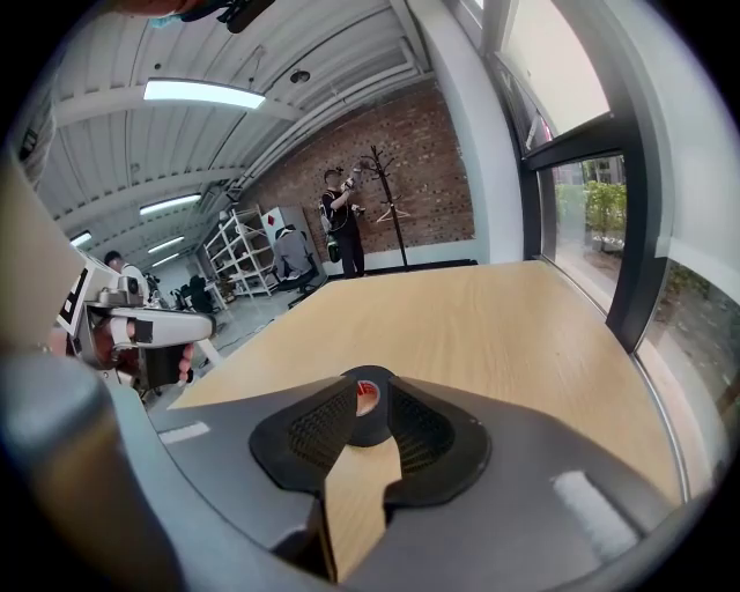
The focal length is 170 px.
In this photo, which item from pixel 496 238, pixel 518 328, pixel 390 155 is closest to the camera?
pixel 518 328

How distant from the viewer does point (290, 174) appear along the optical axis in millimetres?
2606

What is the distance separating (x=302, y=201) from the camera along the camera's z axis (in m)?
2.80

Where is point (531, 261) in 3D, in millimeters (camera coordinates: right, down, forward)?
(345, -66, 303)

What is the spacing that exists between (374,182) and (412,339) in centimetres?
255.9

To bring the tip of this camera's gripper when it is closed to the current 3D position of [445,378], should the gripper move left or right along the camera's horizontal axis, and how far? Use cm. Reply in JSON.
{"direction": "right", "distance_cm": 8.1}

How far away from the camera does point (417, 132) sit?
5.544 ft

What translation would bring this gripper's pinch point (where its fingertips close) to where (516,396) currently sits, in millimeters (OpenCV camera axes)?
(132, 38, 8)

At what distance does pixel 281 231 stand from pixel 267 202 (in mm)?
1578

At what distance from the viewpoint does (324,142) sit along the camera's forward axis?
2154 millimetres

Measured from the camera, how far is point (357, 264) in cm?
249.6

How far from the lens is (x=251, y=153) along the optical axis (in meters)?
2.42

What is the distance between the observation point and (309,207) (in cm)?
281.0

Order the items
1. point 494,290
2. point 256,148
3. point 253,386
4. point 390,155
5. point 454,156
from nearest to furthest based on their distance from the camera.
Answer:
point 253,386 < point 494,290 < point 454,156 < point 390,155 < point 256,148

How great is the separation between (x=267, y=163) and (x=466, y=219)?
346.2 cm

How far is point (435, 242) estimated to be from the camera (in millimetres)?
2311

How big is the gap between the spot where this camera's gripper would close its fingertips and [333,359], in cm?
14.5

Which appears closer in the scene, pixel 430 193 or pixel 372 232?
pixel 430 193

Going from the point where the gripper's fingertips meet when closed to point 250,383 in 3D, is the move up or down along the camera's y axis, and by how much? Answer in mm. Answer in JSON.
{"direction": "down", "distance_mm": 90}

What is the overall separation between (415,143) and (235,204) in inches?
143.73

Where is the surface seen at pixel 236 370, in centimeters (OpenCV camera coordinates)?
(-25.2, 14.5, 26.0)

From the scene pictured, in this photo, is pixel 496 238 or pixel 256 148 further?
pixel 256 148

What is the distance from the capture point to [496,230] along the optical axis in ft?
3.40

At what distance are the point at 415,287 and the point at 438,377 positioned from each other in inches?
8.74

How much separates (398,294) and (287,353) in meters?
0.24

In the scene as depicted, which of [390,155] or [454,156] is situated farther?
[390,155]

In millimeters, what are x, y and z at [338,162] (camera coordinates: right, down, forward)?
(-522, -1940, 2248)
